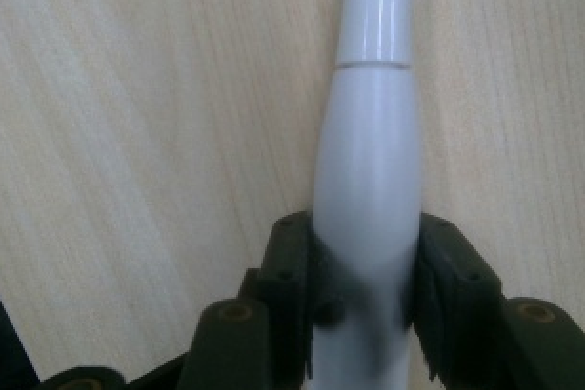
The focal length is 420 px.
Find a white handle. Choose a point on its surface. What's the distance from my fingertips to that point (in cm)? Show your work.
Where the fingertips would meet: pixel (353, 248), depth ≈ 11.2 cm
White handle: pixel (366, 179), depth ≈ 7.9 cm
Ahead = object depth - fingertip depth = 7.9 - 11.2 = -3.3 cm
Right of the fingertips ≈ 0.0 cm
Down from the fingertips ≈ -1.6 cm
Straight-line distance = √(ahead² + right² + down²) = √((-3.3)² + 0.0² + (-1.6)²) = 3.7 cm
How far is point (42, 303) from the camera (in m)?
0.116
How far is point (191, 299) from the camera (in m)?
0.115
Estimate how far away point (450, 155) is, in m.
0.103
